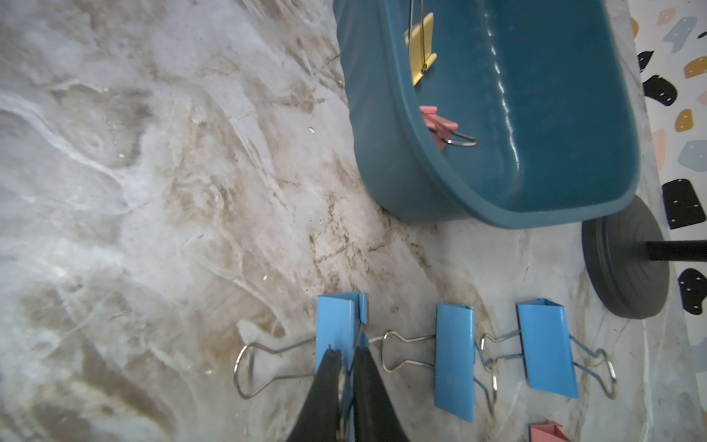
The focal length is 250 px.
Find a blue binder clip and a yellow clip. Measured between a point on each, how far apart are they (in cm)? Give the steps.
Blue binder clip: pixel (543, 332), depth ≈ 16.2 cm
Yellow clip: pixel (423, 57), depth ≈ 16.0 cm
Gap in the image plane ≈ 18.4 cm
Depth gap = 16.2 − 16.0 = 0.2 cm
Straight-line distance = √(gap in the image plane² + depth gap²) = √(18.4² + 0.2²) = 18.4 cm
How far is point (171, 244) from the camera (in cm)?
10.5
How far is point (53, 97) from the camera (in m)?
0.097
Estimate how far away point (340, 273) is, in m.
0.131
